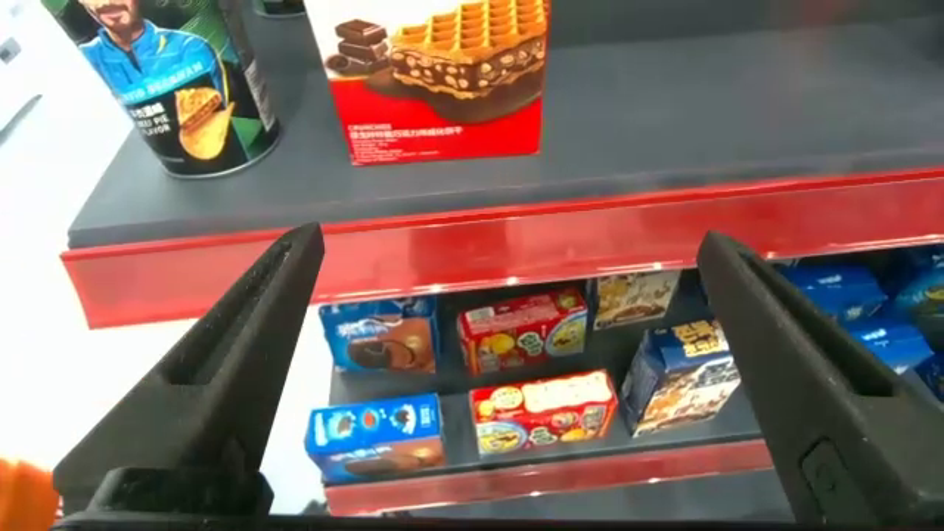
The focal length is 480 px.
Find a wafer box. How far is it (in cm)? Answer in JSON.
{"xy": [437, 74], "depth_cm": 20.7}
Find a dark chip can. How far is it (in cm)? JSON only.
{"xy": [177, 89], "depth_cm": 20.7}
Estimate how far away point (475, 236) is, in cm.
22.9
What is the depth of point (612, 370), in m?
0.60
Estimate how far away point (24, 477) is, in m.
0.29
